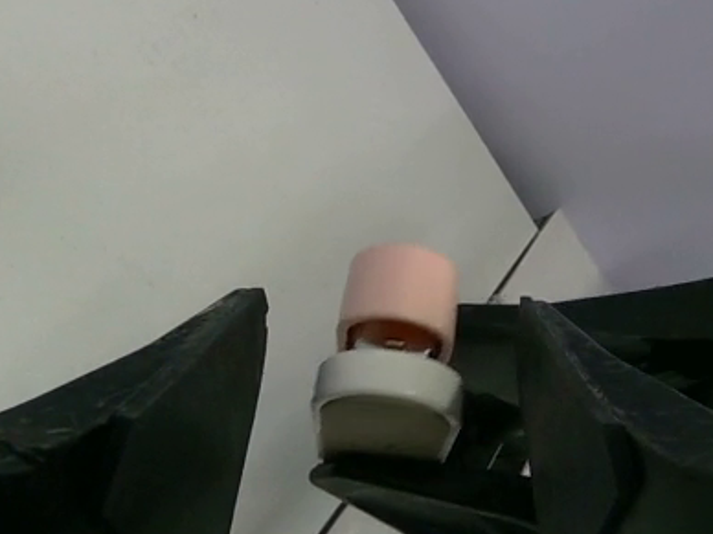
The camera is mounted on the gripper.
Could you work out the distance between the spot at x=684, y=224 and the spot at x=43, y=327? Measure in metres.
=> 0.626 m
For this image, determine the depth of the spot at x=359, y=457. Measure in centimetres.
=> 15.7 cm
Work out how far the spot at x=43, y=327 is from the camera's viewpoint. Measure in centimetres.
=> 41.3 cm
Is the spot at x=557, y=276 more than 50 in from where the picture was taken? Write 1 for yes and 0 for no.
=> 0
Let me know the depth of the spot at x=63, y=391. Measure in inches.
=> 3.8 in
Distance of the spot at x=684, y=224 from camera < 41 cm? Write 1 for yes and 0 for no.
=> 0
